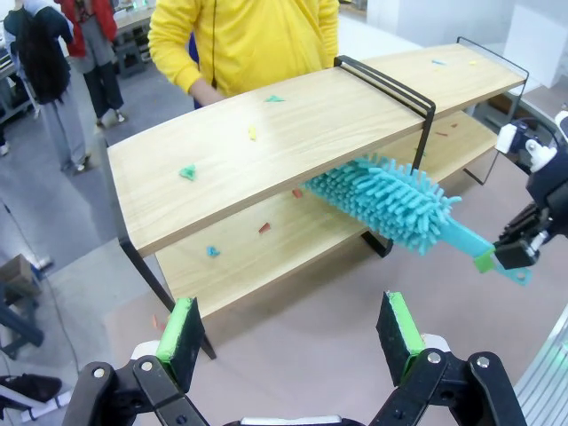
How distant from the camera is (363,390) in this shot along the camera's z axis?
48.9 centimetres

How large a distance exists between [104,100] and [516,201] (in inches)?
118.13

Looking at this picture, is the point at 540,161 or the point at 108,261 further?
the point at 108,261

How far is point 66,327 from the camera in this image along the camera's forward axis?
1389 millimetres

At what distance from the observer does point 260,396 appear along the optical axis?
49.2 centimetres

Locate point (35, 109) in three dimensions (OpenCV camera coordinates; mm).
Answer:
(-3106, -1355, 3011)

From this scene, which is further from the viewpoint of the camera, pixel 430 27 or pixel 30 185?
pixel 30 185

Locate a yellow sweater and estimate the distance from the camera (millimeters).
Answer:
[240,35], 680 millimeters

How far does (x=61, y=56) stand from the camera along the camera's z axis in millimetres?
1619

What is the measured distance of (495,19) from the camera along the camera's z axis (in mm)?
1818

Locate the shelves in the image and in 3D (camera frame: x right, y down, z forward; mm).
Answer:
(294, 133), at (13, -102, 381)

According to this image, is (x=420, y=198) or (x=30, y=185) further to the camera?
(x=30, y=185)

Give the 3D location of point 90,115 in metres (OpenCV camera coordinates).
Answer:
(-1.988, -1.050, 2.790)

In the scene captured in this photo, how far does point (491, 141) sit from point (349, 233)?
473mm

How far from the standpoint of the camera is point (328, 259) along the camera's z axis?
666 mm

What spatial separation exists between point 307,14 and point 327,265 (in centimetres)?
61.2

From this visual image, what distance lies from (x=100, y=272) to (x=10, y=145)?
262.1cm

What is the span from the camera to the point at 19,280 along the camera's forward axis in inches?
53.01

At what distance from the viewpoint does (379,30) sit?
63.63 inches
